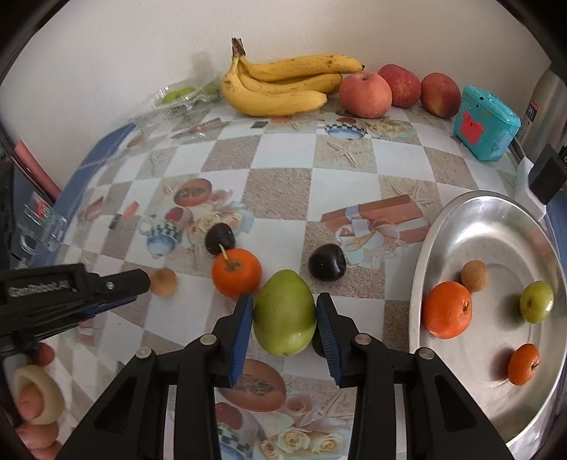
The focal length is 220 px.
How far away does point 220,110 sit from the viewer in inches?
12.75

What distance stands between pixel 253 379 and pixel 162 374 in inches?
3.51

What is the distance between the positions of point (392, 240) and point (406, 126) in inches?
7.27

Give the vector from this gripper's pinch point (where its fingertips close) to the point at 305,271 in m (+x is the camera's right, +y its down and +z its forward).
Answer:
(0.016, -0.015, 0.035)

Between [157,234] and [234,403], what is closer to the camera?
[234,403]

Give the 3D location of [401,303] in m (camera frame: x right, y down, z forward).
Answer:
(0.088, 0.044, 0.139)

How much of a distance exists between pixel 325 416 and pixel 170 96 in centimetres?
57.0

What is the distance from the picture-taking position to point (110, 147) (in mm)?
391

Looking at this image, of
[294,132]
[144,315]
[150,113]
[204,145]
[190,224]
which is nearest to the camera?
[144,315]

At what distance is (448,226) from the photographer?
0.133m

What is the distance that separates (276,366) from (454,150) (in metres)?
0.315

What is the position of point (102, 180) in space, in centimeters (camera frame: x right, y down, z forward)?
(-34.6, -12.2, 29.8)

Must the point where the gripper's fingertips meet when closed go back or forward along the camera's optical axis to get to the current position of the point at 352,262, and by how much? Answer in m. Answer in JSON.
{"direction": "forward", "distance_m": 0.031}

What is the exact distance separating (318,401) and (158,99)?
1.899 feet

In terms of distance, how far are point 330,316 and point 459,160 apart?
0.260m

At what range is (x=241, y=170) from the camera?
0.225 meters

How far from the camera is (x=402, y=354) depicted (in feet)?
0.228

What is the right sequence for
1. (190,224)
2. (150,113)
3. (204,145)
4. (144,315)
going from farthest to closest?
(150,113)
(204,145)
(190,224)
(144,315)

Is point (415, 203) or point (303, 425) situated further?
point (415, 203)

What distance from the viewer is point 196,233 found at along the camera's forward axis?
0.199 m

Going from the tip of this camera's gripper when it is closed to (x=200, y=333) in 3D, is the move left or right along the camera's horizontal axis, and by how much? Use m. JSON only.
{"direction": "left", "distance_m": 0.067}

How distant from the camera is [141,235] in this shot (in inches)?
8.43

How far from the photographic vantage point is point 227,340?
0.079m

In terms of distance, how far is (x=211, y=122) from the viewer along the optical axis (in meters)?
0.302

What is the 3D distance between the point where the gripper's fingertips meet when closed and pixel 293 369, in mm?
51

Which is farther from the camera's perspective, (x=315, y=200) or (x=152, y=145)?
(x=152, y=145)

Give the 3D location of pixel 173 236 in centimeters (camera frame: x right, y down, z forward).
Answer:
(-11.1, -0.8, 20.4)
